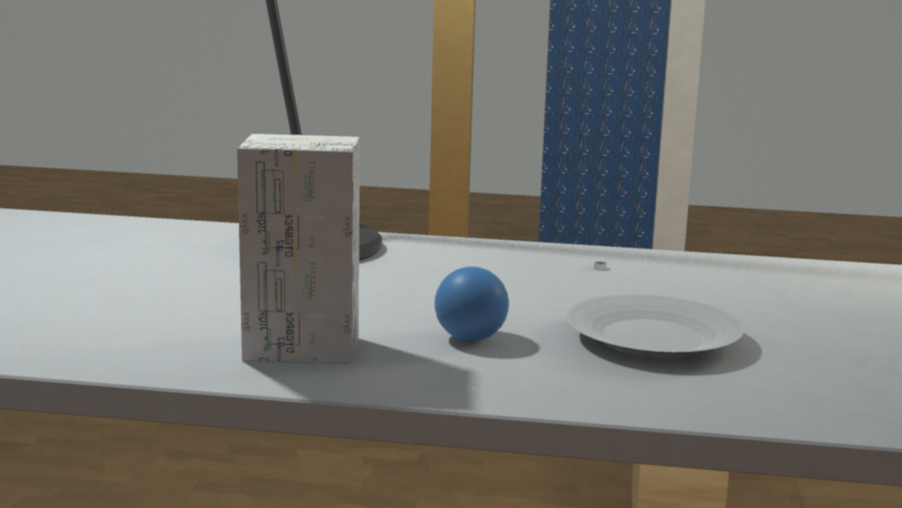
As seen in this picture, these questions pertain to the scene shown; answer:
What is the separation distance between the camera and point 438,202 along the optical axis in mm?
3558

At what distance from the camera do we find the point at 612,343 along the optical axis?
3.303ft

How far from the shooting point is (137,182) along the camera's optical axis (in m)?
5.764

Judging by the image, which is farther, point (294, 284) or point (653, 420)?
point (294, 284)

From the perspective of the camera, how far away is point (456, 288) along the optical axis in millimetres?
1025

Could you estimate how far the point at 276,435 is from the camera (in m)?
2.994

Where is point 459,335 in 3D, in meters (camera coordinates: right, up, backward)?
(0.007, -0.072, -1.035)

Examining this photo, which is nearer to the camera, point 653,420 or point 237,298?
point 653,420

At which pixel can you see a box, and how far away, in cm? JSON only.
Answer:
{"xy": [299, 248], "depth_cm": 96.5}

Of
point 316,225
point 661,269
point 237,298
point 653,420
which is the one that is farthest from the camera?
point 661,269

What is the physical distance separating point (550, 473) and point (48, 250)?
1756 millimetres

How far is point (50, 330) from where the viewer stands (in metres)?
1.052

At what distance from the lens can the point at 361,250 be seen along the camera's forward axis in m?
1.285

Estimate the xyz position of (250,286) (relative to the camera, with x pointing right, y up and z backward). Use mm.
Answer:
(-166, -27, -974)

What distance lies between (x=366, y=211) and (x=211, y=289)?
4148 millimetres

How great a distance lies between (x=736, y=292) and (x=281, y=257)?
1.649 ft

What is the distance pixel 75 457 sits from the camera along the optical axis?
2.843 m

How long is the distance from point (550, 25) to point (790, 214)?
1.991 metres
